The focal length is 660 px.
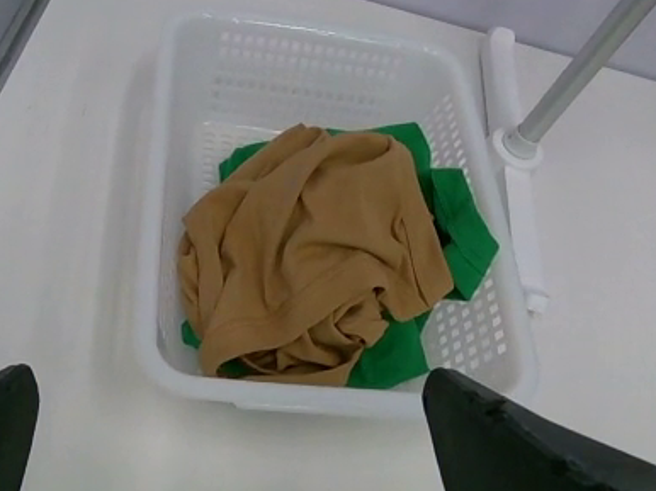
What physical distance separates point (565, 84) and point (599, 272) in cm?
18.0

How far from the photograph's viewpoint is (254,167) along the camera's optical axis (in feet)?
1.632

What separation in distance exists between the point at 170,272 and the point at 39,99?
24.2cm

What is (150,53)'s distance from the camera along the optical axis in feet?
2.172

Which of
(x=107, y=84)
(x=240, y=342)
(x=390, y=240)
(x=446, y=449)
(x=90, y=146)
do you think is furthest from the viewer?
(x=107, y=84)

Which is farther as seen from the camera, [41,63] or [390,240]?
[41,63]

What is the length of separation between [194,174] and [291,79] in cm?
12.3

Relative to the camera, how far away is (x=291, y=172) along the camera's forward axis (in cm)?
46.0

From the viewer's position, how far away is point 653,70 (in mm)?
867

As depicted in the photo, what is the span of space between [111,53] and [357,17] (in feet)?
0.952

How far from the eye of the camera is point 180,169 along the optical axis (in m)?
0.573

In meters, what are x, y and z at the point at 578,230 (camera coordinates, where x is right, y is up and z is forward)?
(0.244, 0.014, 0.688)

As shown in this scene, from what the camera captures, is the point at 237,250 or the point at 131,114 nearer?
the point at 237,250

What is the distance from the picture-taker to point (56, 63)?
620 mm

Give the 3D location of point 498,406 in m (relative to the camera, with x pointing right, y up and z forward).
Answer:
(0.029, -0.028, 0.117)

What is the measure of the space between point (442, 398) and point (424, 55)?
20.17 inches

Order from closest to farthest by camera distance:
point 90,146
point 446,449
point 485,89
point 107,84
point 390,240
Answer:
point 446,449 < point 390,240 < point 90,146 < point 107,84 < point 485,89

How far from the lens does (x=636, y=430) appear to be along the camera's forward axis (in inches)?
22.56

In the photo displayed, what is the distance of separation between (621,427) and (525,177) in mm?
247

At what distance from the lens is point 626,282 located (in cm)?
66.5

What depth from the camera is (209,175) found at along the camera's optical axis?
0.589m

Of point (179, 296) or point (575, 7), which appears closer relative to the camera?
point (179, 296)

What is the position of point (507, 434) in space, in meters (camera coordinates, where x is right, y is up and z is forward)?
(0.028, -0.030, 0.107)
